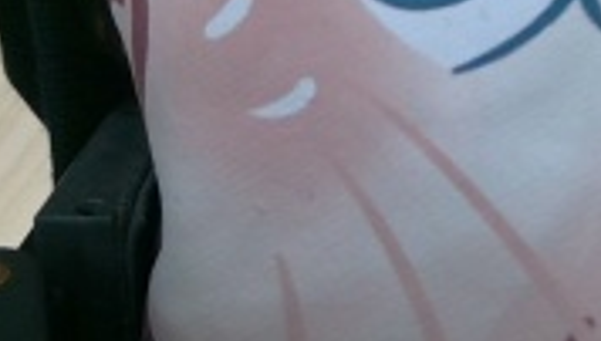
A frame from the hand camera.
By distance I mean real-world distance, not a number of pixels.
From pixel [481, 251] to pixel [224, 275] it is 2.2cm.
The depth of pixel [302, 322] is 6.3cm.
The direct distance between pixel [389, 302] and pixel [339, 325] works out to 0.5cm.
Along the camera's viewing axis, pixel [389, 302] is 6.1cm out.
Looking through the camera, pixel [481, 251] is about 5.9cm away.
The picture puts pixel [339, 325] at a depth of 6.2cm.
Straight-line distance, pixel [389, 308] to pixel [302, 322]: 0.8cm.
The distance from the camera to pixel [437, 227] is 5.9cm.
